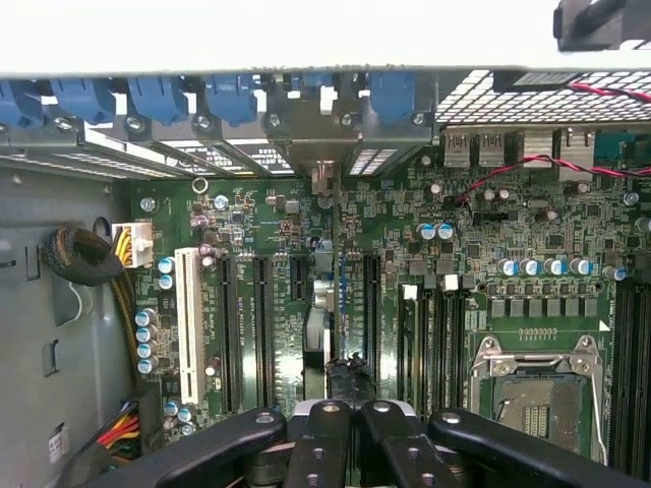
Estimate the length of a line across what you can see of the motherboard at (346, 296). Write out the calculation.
Actual size ≈ 27.4 cm
Edges: (137, 287), (616, 309)
Size in the image = √((616 − 137)² + (309 − 287)²) = 480 px
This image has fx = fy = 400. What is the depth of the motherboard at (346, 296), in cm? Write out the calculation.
Depth = focal length × actual size ÷ size in the image = 400 × 27.4 ÷ 480 = 22.8 cm
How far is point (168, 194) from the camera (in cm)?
22.4
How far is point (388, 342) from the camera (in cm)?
22.8
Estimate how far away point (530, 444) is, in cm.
8.7
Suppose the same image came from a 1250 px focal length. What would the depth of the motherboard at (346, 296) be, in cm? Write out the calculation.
Depth = focal length × actual size ÷ size in the image = 1250 × 27.4 ÷ 480 = 71.4 cm
